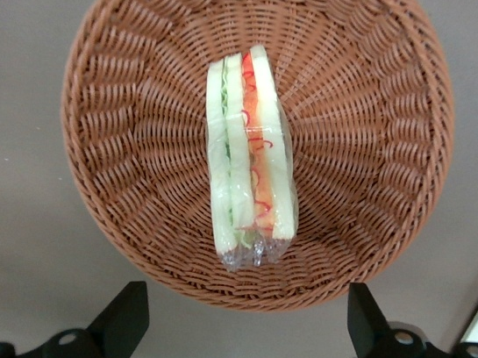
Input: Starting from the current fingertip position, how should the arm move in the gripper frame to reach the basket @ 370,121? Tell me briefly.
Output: The move is 9.2 centimetres right, 7.9 centimetres up and 13.5 centimetres forward.
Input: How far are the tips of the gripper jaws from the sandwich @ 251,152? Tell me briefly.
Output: Something like 8.6 centimetres.
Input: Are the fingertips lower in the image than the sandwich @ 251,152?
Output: Yes.
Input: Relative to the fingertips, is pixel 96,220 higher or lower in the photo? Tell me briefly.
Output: Pixel 96,220 is higher in the photo.
